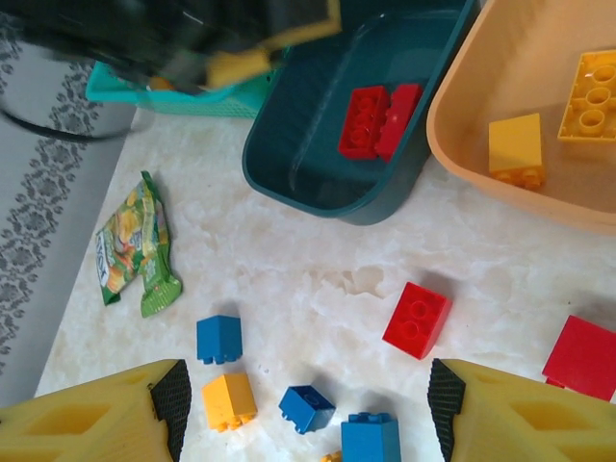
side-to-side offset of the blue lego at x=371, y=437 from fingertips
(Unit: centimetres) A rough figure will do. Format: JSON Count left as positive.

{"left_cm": -4}

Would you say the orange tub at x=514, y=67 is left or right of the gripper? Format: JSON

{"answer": "right"}

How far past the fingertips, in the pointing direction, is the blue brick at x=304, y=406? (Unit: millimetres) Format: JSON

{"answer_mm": 137}

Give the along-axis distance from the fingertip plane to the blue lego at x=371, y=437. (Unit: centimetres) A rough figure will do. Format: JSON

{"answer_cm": 10}

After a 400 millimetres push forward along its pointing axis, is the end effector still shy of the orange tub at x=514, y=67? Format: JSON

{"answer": false}

